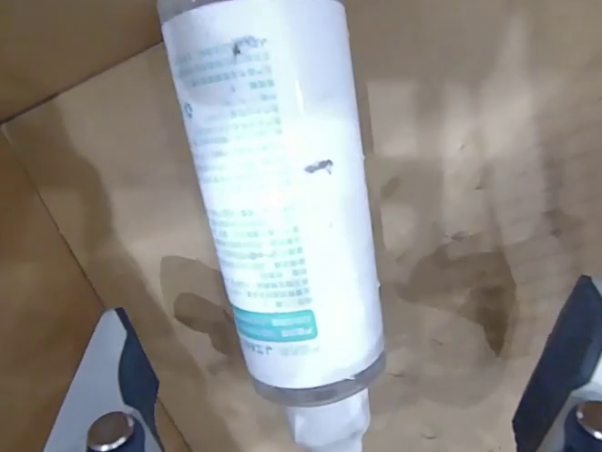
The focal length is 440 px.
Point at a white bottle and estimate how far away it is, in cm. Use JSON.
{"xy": [270, 175], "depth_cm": 9.8}
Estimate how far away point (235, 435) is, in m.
0.17
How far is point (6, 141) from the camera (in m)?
0.14
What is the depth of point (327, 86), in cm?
9.7
